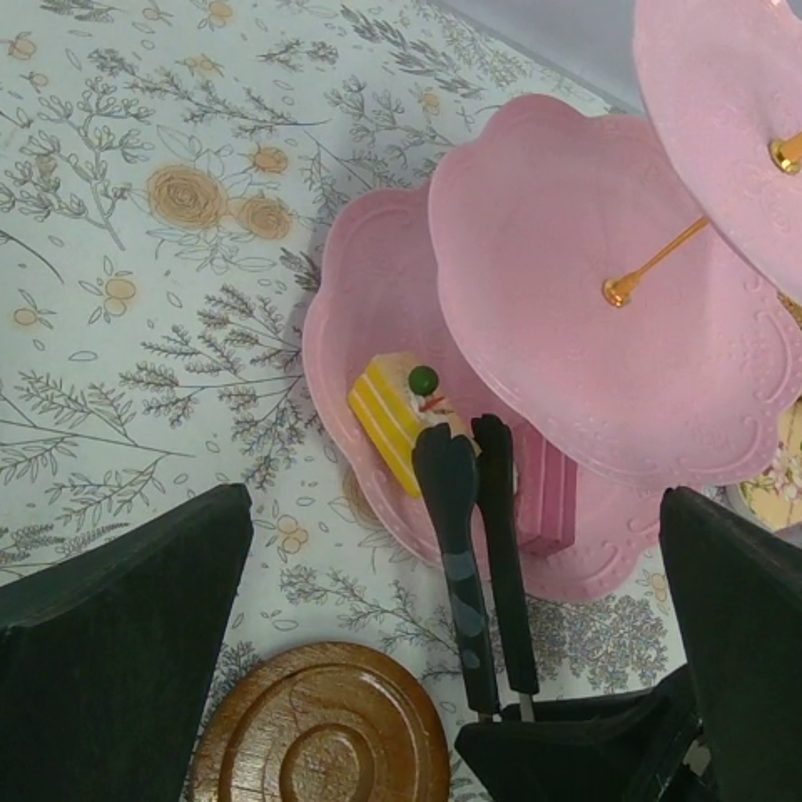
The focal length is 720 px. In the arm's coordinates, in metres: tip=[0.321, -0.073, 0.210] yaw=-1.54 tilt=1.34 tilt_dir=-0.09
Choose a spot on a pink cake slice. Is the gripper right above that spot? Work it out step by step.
Pink cake slice: at (543, 466)
Spot straight below the gripper: (253, 627)
Error right in the picture ≈ 0.133 m
Error up in the picture ≈ 0.085 m
Picture right, in the arm's axes = (cos(yaw), sin(yaw)) = (cos(-1.54), sin(-1.54)) = (0.031, -1.000)
Picture up, in the arm's axes = (-sin(yaw), cos(yaw)) = (1.000, 0.031)
Move = error right * picture right + error up * picture up = 0.133 * (0.031, -1.000) + 0.085 * (1.000, 0.031) = (0.089, -0.130) m
Target = tip + move = (0.321, -0.073) + (0.089, -0.130) = (0.410, -0.203) m
Distance to move = sqrt(0.089^2 + (-0.130)^2) = 0.158 m
Lined up (within 0.02 m)? 0.158 >= 0.02, so no
